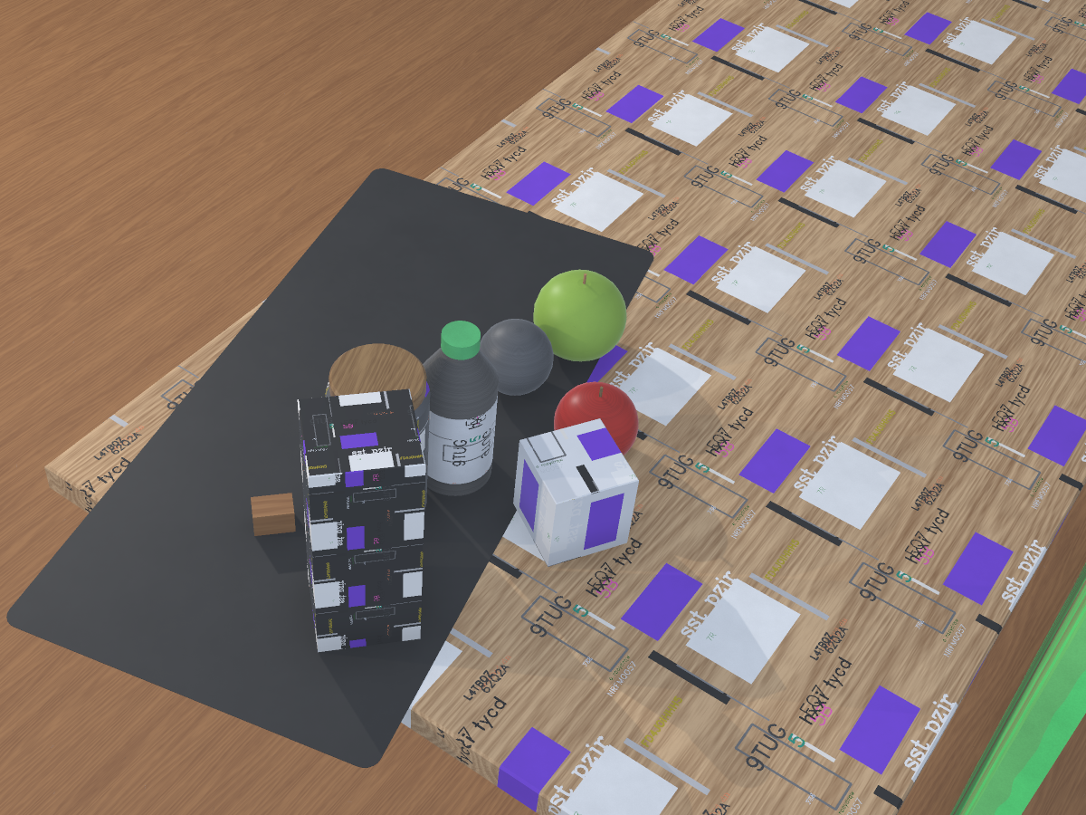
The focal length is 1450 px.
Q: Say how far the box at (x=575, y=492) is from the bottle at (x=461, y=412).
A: Roughly 10.8 cm in a straight line.
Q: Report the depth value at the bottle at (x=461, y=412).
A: 112.4 cm.
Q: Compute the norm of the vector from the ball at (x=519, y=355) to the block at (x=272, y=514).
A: approx 25.0 cm
